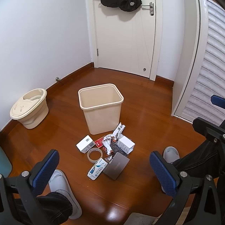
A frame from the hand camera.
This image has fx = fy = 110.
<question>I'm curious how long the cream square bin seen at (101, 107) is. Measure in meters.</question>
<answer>0.31</answer>
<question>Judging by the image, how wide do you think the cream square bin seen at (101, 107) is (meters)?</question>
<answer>0.21</answer>
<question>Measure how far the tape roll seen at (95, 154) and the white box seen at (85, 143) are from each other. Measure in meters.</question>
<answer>0.09</answer>
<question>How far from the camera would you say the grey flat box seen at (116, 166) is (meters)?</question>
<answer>0.53</answer>
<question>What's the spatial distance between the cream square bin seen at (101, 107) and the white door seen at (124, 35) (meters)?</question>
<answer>1.12</answer>
